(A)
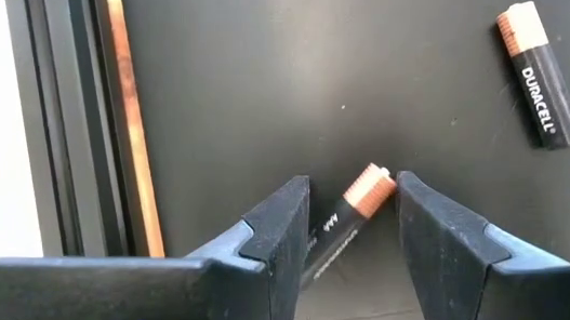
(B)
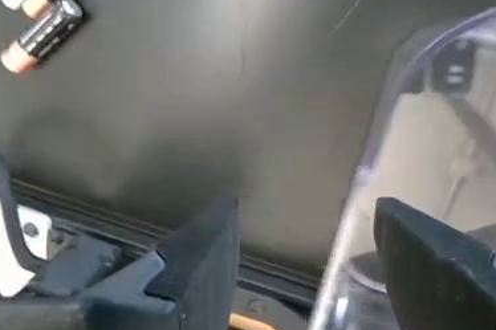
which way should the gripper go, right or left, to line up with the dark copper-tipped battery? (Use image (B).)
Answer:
Left
